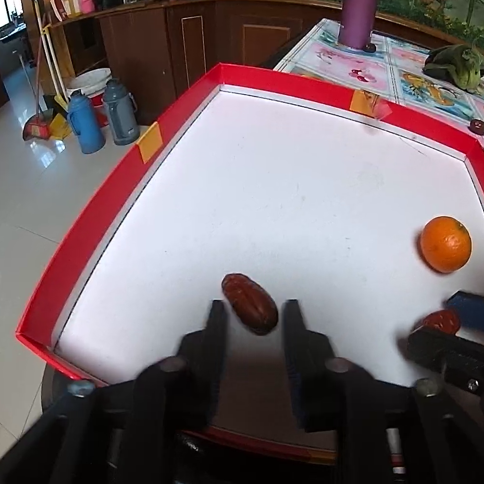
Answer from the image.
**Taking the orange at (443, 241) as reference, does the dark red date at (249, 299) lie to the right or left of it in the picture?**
left

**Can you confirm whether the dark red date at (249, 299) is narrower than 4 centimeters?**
Yes

